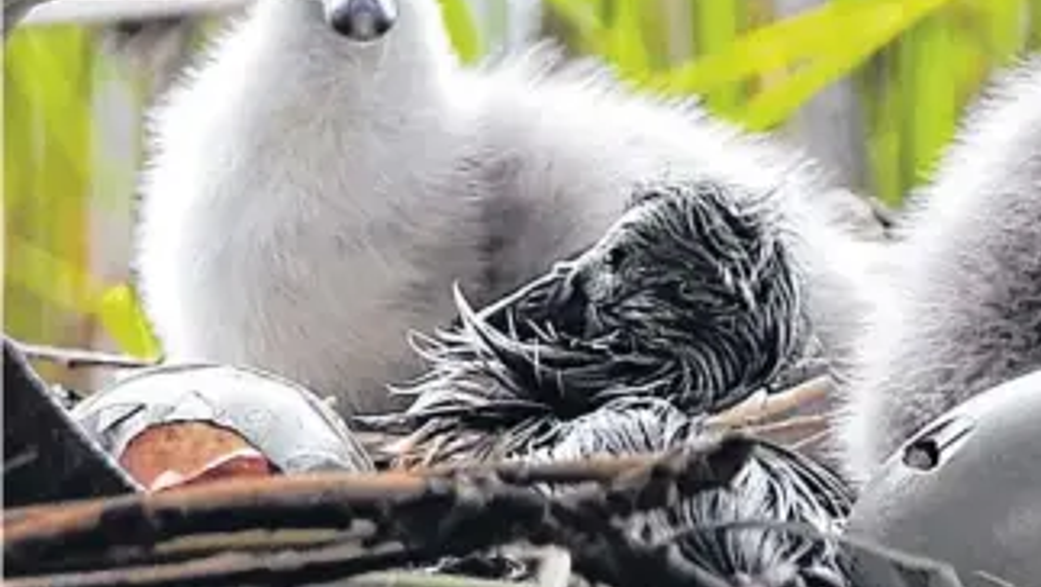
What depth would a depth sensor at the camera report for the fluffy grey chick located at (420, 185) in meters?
1.30 meters.
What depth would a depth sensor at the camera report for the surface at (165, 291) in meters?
1.34 meters.
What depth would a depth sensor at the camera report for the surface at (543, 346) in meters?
1.16 meters.
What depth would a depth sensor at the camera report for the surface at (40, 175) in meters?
1.47 meters.
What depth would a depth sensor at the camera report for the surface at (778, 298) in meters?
1.20 meters.
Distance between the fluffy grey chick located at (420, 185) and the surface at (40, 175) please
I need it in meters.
0.22 meters.
